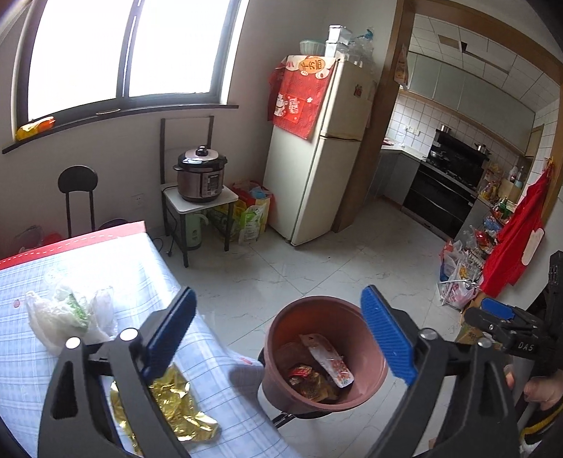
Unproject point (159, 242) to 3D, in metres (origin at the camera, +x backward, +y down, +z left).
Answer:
(-1.442, 0.098, 0.880)

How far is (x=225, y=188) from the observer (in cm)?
137.2

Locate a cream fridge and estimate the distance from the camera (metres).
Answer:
[315,155], 1.336 metres

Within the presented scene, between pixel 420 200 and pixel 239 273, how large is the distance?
2.560 metres

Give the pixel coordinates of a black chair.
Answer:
(77, 179)

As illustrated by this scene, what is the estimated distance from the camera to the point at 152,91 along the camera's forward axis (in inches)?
41.13

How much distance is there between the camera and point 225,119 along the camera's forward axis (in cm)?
138.3

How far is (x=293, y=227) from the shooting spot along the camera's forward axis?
1.668 metres

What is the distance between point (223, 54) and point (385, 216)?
8.075 feet

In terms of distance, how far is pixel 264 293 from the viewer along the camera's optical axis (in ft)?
4.351

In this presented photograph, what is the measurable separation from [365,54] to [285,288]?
168.1 cm

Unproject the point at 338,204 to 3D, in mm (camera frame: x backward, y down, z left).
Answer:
(-1828, -208, -479)

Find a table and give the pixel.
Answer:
(141, 264)

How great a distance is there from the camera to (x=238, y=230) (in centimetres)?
158.1

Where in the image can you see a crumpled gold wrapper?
[169,410]

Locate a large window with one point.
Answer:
(122, 50)

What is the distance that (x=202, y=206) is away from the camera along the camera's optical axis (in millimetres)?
1173

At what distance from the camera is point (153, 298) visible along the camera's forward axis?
1.105 feet

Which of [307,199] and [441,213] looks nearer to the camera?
[307,199]

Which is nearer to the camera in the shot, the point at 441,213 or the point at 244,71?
the point at 244,71

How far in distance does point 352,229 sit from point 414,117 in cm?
225.2

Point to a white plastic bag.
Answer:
(70, 314)

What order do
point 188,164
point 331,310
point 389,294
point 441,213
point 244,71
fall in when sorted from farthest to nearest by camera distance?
point 441,213, point 389,294, point 244,71, point 188,164, point 331,310
